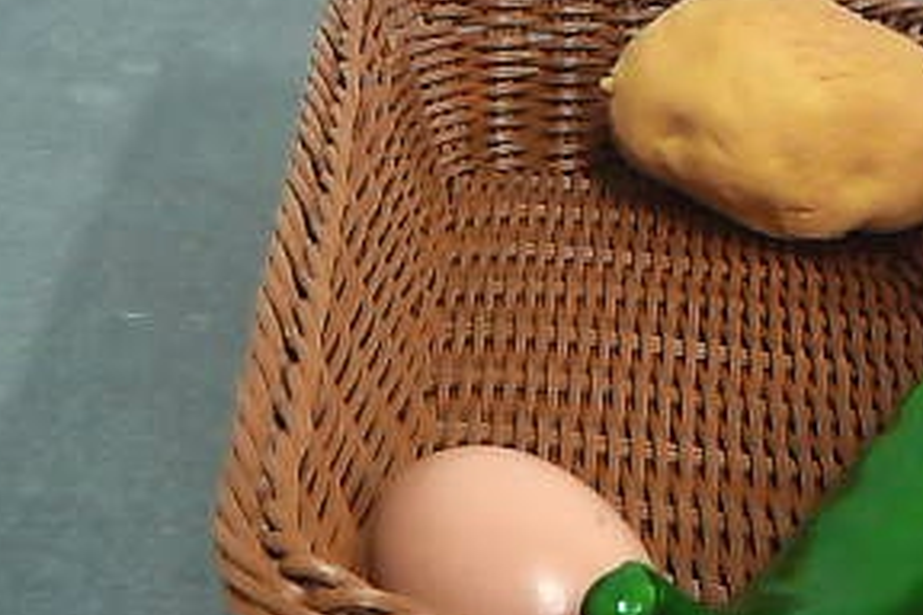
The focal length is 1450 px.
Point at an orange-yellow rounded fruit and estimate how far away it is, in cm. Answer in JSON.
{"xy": [780, 110], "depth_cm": 37.1}
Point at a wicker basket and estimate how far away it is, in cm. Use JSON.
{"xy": [405, 177], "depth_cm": 38.6}
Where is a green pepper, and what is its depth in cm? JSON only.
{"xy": [886, 520], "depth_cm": 27.2}
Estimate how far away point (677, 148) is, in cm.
38.8
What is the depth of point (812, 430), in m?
0.345
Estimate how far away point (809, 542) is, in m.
0.272
